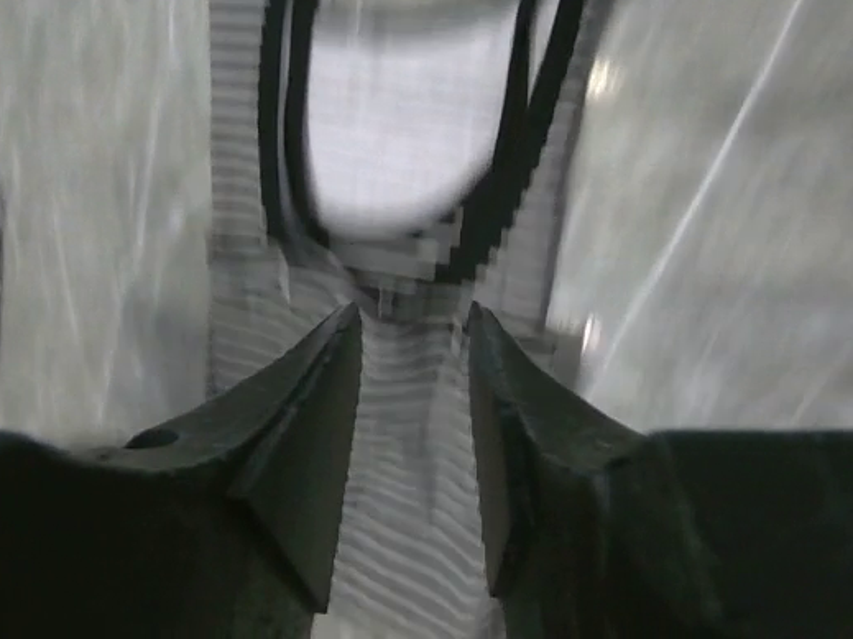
* **the striped cloth located at (410, 564) forward offset from fingertips along the approach axis (centimetres):** 0.8
